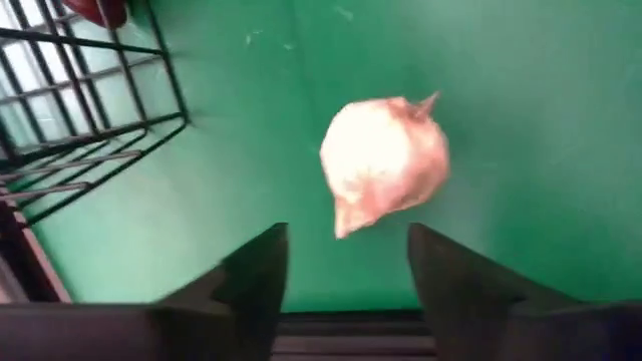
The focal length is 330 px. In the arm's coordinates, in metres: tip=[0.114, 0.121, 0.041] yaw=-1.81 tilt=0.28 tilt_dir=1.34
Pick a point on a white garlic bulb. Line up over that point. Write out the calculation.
White garlic bulb: at (386, 164)
Where the gripper would land: (372, 191)
Offset right in the picture ≈ 0.009 m
Offset up in the picture ≈ 0.026 m
Picture right, in the arm's axes = (cos(yaw), sin(yaw)) = (cos(-1.81), sin(-1.81)) = (-0.237, -0.972)
Picture up, in the arm's axes = (-sin(yaw), cos(yaw)) = (0.972, -0.237)
Move = offset right × picture right + offset up × picture up = 0.009 × (-0.237, -0.972) + 0.026 × (0.972, -0.237) = (0.023, -0.015) m
Goal = tip + move = (0.114, 0.121) + (0.023, -0.015) = (0.137, 0.106) m
Length of the move = √(0.023² + (-0.015)²) = 0.027 m
Lined up before moving (within 0.02 m)? 0.027 ≥ 0.02, so no
